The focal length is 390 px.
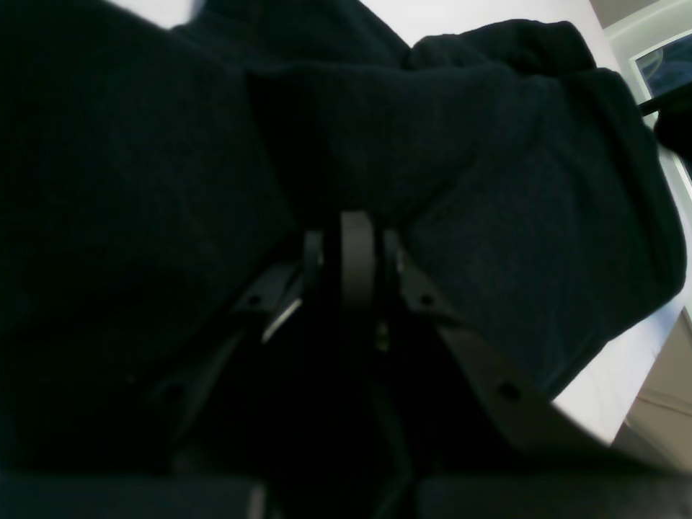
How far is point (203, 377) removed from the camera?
62mm

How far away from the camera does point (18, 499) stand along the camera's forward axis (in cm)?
3.6

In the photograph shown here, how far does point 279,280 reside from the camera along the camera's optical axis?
0.306 feet

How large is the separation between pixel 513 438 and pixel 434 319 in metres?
0.029

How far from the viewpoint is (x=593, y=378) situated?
26.0cm

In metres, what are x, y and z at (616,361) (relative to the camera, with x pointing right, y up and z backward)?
(0.198, -0.075, -0.284)

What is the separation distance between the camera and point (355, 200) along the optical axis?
141 millimetres

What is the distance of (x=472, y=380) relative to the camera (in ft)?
0.213

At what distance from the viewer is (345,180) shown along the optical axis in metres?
0.138

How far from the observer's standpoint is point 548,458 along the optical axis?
0.051 meters

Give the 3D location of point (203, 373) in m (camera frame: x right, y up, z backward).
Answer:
(-0.023, -0.018, -0.063)

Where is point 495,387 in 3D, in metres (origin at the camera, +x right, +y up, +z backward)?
(0.025, -0.021, -0.064)

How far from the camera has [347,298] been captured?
0.319 feet
